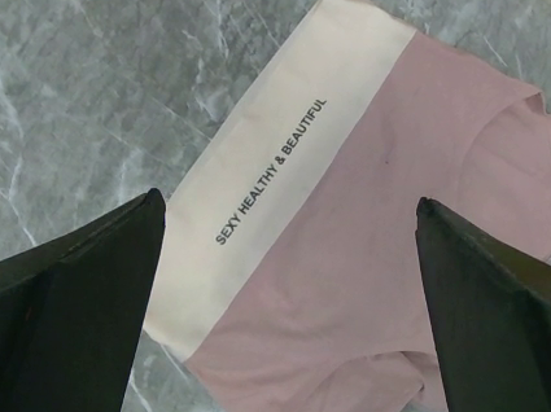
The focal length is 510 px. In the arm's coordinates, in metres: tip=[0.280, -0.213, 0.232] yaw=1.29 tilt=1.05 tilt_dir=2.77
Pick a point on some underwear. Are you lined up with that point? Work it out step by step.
Underwear: at (287, 299)
Spot straight below the gripper: (252, 218)
Error right in the image ≈ 0.026 m
Error up in the image ≈ -0.057 m
Image right, in the arm's axes = (cos(yaw), sin(yaw)) = (cos(1.29), sin(1.29)) = (0.277, 0.961)
Image up, in the arm's axes = (-sin(yaw), cos(yaw)) = (-0.961, 0.277)
Move = error right × image right + error up × image up = 0.026 × (0.277, 0.961) + (-0.057) × (-0.961, 0.277) = (0.062, 0.009) m
Target = tip + move = (0.280, -0.213) + (0.062, 0.009) = (0.342, -0.204) m
Length of the move = √(0.062² + 0.009²) = 0.063 m
Lined up (within 0.02 m)? 0.063 ≥ 0.02, so no
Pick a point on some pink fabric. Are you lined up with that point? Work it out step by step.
Pink fabric: at (320, 350)
Spot straight below the gripper: (252, 218)
Error right in the image ≈ 0.052 m
Error up in the image ≈ -0.092 m
Image right, in the arm's axes = (cos(yaw), sin(yaw)) = (cos(1.29), sin(1.29)) = (0.277, 0.961)
Image up, in the arm's axes = (-sin(yaw), cos(yaw)) = (-0.961, 0.277)
Move = error right × image right + error up × image up = 0.052 × (0.277, 0.961) + (-0.092) × (-0.961, 0.277) = (0.103, 0.024) m
Target = tip + move = (0.280, -0.213) + (0.103, 0.024) = (0.383, -0.189) m
Length of the move = √(0.103² + 0.024²) = 0.106 m
Lined up (within 0.02 m)? 0.106 ≥ 0.02, so no
